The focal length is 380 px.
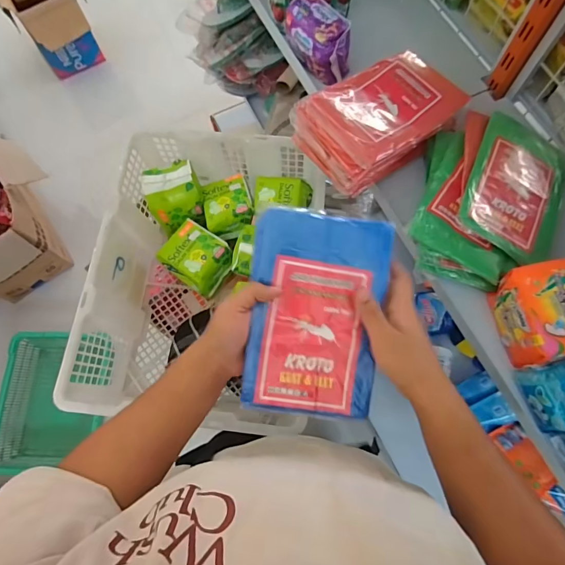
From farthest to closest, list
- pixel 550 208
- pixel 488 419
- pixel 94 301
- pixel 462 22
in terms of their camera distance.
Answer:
1. pixel 488 419
2. pixel 462 22
3. pixel 94 301
4. pixel 550 208

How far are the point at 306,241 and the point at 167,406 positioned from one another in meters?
0.21

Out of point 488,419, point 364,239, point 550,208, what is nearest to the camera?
point 364,239

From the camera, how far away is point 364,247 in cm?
39.3

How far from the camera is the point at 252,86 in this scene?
108.8 centimetres

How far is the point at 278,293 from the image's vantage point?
37.3 centimetres

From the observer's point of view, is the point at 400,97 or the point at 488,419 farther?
the point at 488,419

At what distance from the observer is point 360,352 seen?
388mm

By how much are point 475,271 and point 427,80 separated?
0.29 m

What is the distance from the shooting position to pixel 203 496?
10.58 inches

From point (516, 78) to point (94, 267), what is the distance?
2.408 ft

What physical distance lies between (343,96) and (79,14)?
168.7cm

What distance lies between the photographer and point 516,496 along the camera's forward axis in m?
0.32

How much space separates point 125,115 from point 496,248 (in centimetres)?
227.9

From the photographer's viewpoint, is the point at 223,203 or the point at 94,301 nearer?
the point at 94,301

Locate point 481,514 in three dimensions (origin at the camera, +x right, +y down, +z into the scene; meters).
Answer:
(0.171, 0.199, 0.326)

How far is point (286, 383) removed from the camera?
38.0 cm

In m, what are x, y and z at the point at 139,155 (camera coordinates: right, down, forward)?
(-0.257, -0.230, 0.689)

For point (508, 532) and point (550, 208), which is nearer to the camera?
point (508, 532)

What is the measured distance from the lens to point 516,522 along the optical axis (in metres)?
0.32

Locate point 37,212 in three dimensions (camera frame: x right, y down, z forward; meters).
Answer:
(-0.891, -0.254, 1.394)

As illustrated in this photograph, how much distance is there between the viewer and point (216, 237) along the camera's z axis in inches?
27.10

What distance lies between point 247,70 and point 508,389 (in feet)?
3.12
